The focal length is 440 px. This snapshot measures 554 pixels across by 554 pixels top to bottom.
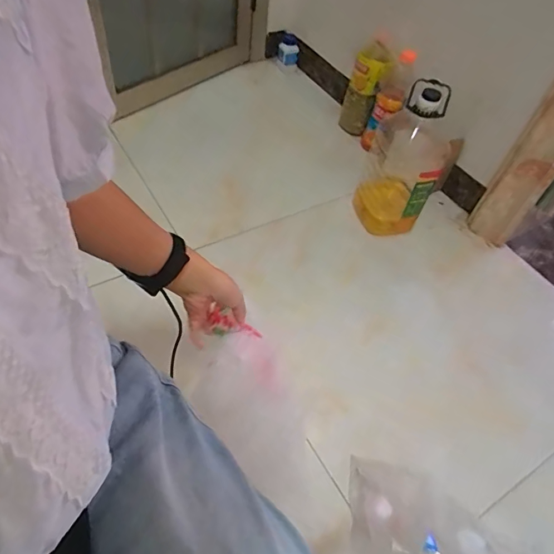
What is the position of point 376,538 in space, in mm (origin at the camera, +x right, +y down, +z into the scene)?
(168, 441, 736)

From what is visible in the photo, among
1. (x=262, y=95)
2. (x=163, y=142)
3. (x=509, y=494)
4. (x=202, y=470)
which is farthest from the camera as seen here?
(x=262, y=95)

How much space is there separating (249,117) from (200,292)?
1.21 metres

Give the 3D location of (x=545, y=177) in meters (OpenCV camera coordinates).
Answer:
(0.648, -0.241, 1.081)

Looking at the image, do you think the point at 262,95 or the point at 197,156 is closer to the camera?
the point at 197,156

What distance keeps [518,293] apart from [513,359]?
0.648 feet

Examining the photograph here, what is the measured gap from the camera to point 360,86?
1371mm

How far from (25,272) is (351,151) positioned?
140.3cm

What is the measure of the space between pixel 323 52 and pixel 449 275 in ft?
3.18

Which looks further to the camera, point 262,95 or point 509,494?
point 262,95

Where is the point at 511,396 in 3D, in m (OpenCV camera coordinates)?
(0.504, 0.256, 0.949)

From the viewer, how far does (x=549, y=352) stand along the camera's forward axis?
101.2cm

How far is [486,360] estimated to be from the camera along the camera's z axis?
1.00 meters

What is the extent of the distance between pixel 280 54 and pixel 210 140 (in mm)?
495

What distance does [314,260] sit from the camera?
3.896 ft

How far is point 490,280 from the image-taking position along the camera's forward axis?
45.00 inches

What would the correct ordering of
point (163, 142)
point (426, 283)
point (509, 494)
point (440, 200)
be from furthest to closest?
point (163, 142)
point (440, 200)
point (426, 283)
point (509, 494)

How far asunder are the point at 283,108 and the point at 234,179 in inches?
15.25

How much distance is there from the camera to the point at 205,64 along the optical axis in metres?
1.59

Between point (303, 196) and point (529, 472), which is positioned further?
point (303, 196)

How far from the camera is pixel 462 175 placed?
1271mm

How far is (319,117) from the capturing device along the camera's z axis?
1.64m

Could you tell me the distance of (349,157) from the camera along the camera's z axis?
1473 millimetres
